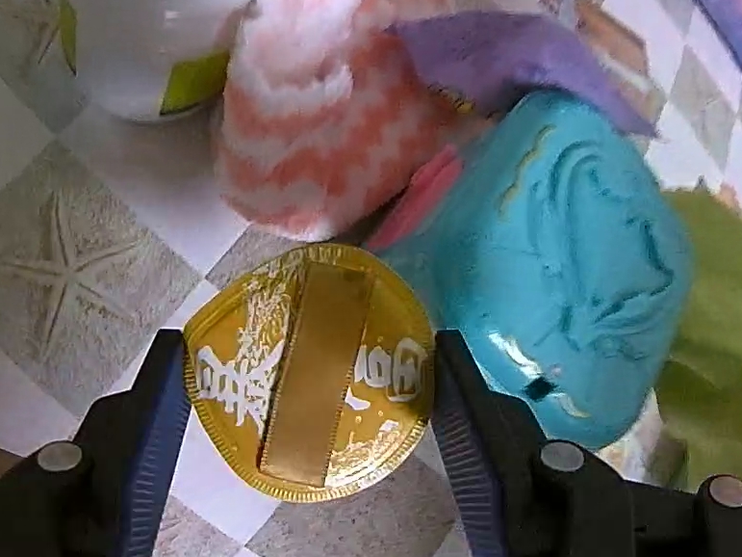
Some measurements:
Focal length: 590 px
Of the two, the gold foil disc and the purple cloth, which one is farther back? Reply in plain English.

Looks like the purple cloth.

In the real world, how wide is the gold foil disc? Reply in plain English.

About 4.8 centimeters.

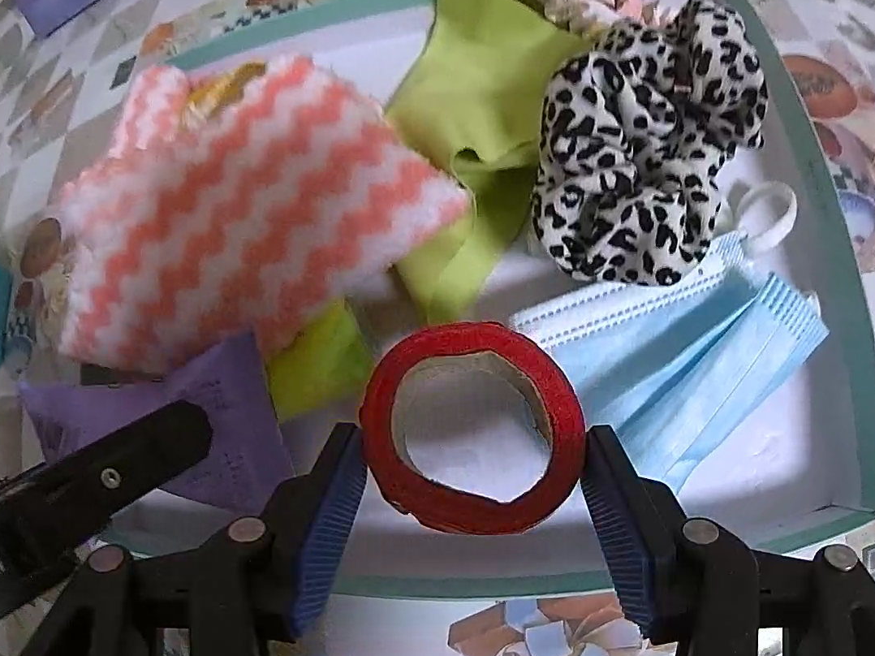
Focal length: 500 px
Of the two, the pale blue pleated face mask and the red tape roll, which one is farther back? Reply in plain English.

Looks like the pale blue pleated face mask.

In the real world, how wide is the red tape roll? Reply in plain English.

About 5.4 centimeters.

